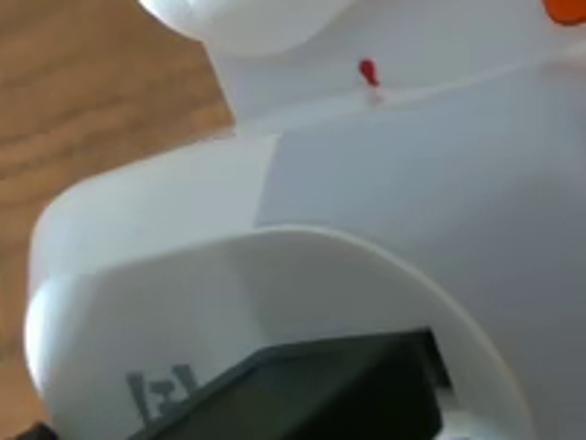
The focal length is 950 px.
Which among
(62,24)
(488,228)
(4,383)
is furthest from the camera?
(4,383)

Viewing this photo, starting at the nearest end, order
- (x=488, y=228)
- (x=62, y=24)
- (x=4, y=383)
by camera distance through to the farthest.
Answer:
(x=488, y=228), (x=62, y=24), (x=4, y=383)

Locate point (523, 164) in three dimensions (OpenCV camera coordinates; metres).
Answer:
(0.018, -0.004, 0.072)

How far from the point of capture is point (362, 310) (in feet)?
0.243

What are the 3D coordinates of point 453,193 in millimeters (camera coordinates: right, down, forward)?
(12, -2, 72)

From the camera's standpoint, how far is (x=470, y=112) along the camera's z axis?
0.076 meters

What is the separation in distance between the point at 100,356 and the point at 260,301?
0.021 meters

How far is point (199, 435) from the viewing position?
0.217 feet

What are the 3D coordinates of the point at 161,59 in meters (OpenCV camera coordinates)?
(-0.021, -0.026, 0.153)

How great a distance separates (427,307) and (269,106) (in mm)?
47

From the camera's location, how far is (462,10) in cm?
9.5

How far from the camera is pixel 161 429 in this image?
6.9 cm

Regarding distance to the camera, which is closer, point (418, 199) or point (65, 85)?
point (418, 199)

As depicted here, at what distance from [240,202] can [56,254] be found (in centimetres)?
2.4

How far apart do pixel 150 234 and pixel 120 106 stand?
0.261 ft

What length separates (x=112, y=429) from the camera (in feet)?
0.308

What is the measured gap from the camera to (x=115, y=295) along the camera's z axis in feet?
0.290

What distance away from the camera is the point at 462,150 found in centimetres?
7.4

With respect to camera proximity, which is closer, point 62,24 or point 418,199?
point 418,199

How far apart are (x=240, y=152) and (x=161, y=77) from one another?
73 millimetres

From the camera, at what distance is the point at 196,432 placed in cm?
6.7

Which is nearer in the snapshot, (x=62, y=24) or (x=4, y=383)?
(x=62, y=24)
